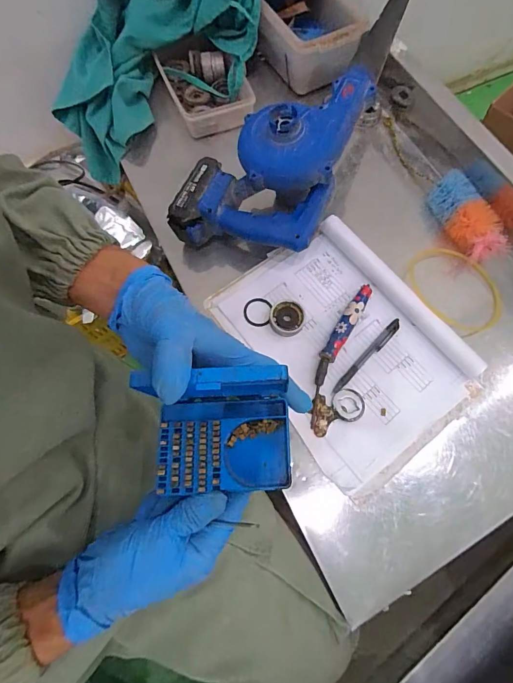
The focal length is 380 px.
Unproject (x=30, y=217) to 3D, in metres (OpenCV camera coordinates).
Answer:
(-0.175, -0.099, 0.309)

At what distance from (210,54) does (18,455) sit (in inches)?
27.02

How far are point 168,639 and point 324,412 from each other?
0.275m

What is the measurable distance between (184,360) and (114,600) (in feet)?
0.588

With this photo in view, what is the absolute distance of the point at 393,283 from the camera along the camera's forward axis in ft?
1.695

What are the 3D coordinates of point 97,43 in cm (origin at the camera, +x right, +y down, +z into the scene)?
(-26.8, -51.3, 64.3)

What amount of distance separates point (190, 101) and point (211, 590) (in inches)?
27.94

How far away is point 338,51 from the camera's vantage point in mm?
589

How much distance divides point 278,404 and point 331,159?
32.8 centimetres

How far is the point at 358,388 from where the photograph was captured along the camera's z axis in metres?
0.491

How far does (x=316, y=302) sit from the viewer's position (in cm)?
53.5

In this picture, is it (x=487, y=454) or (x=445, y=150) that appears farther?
(x=445, y=150)

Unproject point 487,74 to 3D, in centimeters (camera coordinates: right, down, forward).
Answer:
(87.4, -100.2, 128.6)

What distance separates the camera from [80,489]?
0.342 m

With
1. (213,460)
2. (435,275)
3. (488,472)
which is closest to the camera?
(213,460)

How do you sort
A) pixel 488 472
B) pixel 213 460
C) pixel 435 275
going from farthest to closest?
pixel 435 275, pixel 488 472, pixel 213 460

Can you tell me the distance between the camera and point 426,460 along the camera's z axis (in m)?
0.463

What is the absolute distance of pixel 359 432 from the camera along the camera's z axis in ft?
1.547

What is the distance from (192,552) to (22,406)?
16.5 centimetres

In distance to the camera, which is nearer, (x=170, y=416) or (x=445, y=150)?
(x=170, y=416)

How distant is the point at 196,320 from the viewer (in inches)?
11.28

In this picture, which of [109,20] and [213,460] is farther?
[109,20]

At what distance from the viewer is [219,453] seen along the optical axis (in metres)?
0.307
